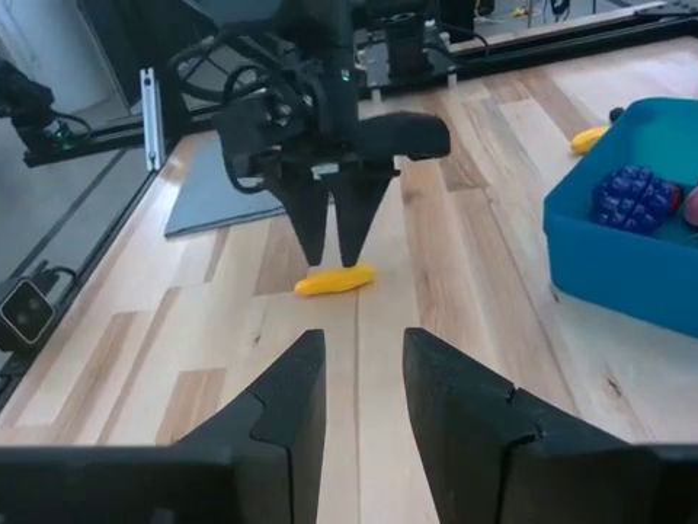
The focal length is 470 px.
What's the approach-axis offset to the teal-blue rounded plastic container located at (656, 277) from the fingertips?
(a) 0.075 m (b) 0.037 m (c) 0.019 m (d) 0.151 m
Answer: (d) 0.151 m
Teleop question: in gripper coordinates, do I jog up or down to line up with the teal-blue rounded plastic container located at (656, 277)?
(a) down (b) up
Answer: (a) down
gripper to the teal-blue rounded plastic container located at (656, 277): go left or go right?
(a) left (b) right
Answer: (b) right
